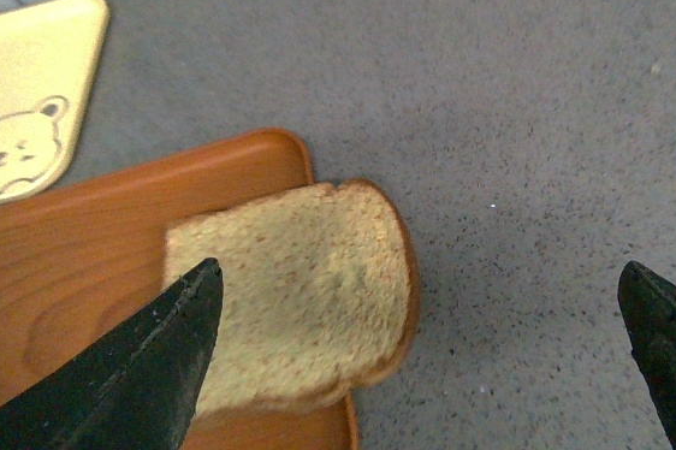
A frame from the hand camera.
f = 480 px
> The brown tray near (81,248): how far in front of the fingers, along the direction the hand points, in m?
~0.168 metres
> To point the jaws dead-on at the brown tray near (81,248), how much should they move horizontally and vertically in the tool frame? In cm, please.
20.7 centimetres left, 13.4 centimetres down
